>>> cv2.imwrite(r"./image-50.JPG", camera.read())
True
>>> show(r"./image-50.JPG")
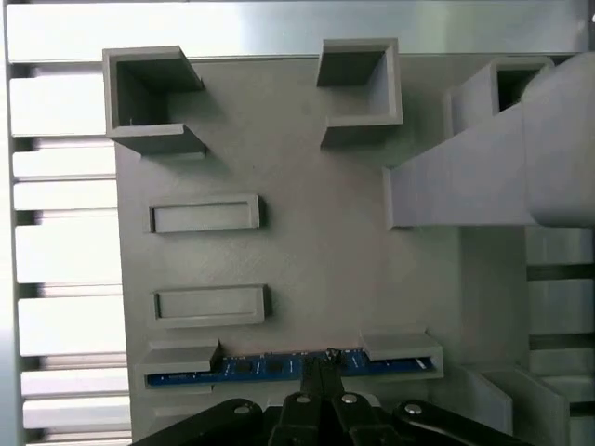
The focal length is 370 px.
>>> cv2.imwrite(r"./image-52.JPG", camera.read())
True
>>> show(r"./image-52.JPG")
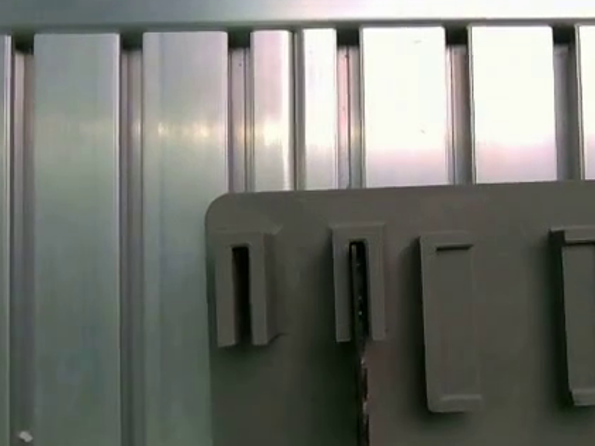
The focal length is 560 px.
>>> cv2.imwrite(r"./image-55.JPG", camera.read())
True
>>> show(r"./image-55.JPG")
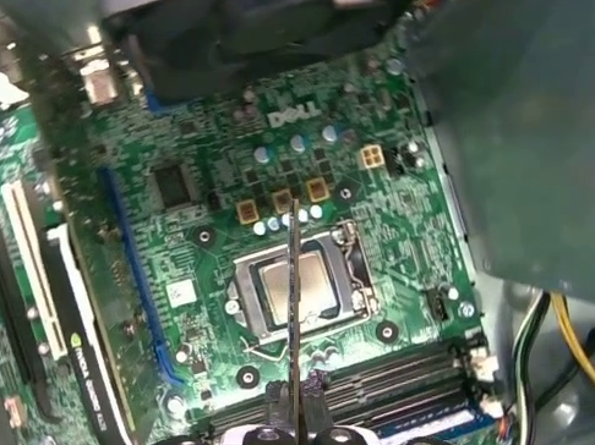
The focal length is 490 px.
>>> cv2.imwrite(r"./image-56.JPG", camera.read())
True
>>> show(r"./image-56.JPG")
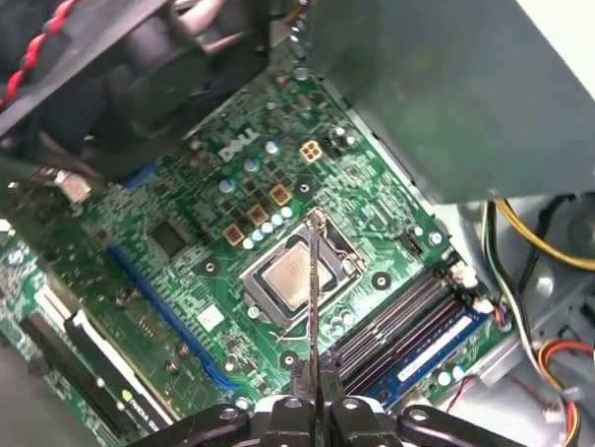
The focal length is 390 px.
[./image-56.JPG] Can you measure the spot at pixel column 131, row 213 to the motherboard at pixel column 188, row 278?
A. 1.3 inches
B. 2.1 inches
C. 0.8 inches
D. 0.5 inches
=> B
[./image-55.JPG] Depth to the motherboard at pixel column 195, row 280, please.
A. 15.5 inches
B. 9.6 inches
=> B
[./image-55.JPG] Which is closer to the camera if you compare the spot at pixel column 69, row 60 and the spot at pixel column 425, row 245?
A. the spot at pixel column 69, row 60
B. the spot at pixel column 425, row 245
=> A
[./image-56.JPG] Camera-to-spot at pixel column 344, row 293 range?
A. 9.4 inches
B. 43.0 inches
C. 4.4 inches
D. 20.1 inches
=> A
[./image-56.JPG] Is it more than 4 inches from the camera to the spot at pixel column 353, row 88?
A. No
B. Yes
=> B
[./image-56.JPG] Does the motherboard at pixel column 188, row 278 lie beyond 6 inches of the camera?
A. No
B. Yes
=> B
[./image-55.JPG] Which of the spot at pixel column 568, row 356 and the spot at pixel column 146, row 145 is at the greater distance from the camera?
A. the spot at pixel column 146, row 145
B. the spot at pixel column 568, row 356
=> B
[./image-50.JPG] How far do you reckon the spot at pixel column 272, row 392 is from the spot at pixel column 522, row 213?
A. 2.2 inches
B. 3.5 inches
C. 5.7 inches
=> C
